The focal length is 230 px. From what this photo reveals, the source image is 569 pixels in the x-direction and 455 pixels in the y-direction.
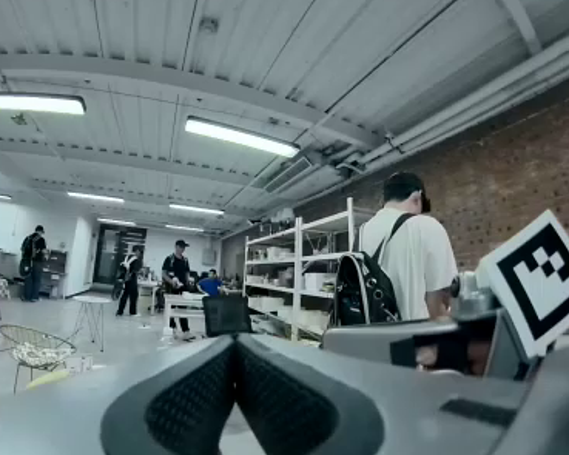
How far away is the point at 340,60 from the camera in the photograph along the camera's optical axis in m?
1.783

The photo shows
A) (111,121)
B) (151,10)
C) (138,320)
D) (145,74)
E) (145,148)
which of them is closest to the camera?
(151,10)

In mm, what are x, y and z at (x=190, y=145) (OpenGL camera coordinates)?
(-1309, 1187, -3010)

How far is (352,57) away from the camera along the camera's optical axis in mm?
1743

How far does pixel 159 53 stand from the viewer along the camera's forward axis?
1486mm

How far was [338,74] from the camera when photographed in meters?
1.936

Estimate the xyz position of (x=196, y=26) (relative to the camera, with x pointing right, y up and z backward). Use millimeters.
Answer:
(-580, 1530, -1327)

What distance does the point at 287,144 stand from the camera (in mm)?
2394

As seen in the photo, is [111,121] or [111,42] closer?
[111,42]

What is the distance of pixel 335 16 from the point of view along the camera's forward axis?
4.461 feet

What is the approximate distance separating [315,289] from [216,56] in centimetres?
267.4

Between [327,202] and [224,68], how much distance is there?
258.1 centimetres

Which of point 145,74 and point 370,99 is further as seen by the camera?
point 370,99

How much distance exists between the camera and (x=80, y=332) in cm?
253.7

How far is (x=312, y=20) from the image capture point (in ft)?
4.585

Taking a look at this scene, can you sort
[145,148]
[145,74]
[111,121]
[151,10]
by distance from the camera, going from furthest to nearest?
1. [145,148]
2. [111,121]
3. [145,74]
4. [151,10]

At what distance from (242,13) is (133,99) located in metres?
1.517

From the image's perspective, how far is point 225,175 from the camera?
388.5cm

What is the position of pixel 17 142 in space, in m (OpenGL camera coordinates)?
(-4.188, 1.407, -2.057)

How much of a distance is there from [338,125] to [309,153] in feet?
2.117

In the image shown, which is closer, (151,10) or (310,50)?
(151,10)

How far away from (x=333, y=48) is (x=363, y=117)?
3.389ft

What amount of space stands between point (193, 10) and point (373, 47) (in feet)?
4.694
